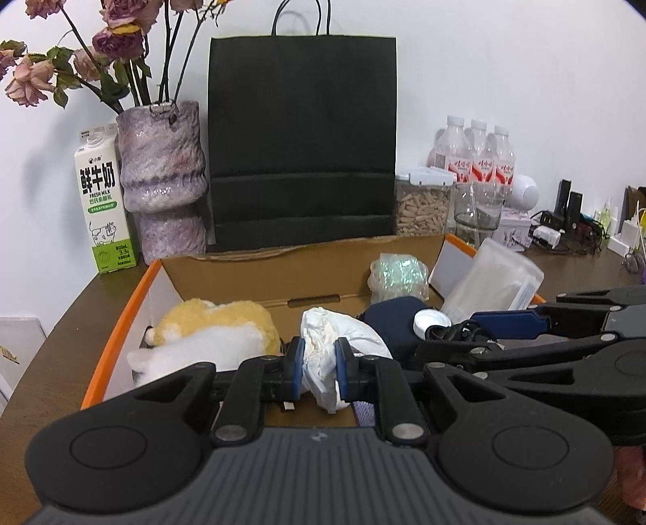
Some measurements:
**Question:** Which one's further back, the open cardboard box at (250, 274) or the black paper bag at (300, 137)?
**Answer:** black paper bag

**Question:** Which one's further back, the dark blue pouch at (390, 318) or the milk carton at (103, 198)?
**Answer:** milk carton

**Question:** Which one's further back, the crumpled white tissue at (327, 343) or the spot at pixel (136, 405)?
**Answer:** crumpled white tissue at (327, 343)

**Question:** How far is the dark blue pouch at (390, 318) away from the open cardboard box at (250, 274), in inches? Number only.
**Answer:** 5.9

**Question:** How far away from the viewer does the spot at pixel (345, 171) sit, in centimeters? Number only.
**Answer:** 39.5

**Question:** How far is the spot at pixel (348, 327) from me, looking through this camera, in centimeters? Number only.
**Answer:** 16.0

